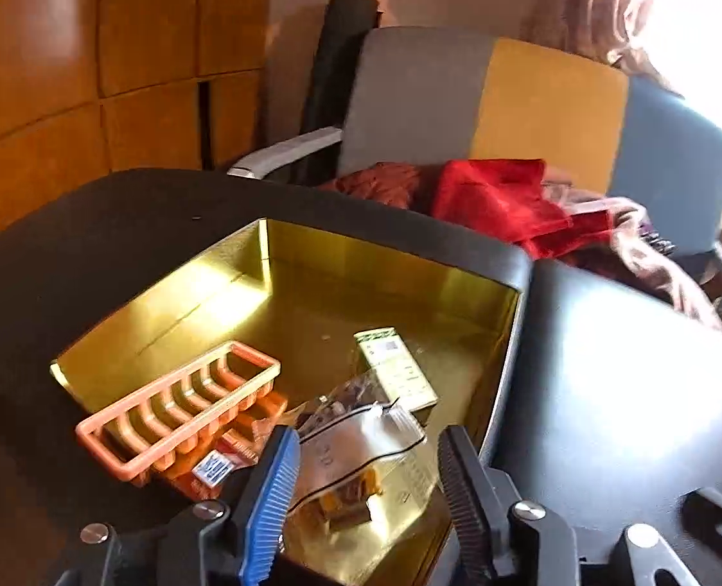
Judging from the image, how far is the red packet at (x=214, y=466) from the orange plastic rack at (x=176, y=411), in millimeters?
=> 47
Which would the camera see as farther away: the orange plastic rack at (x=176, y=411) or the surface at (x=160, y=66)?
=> surface at (x=160, y=66)
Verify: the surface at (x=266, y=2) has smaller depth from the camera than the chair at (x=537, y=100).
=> nope
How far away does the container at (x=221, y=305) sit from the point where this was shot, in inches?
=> 14.4
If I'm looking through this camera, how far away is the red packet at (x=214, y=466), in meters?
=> 0.194
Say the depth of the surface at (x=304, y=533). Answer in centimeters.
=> 17.7
